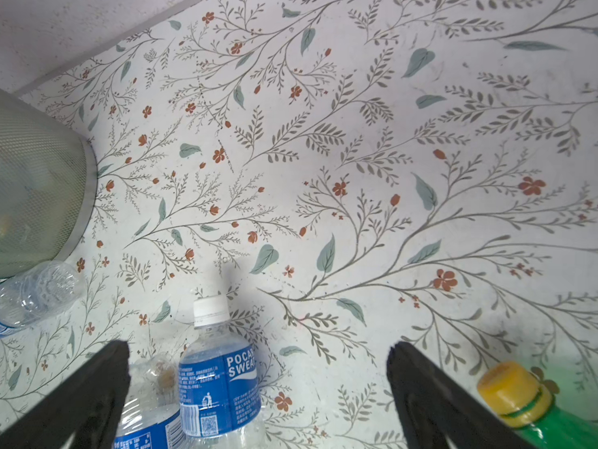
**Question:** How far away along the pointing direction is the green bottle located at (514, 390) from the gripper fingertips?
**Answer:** 3.4 cm.

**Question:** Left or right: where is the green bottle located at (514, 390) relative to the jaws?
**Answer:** Right.

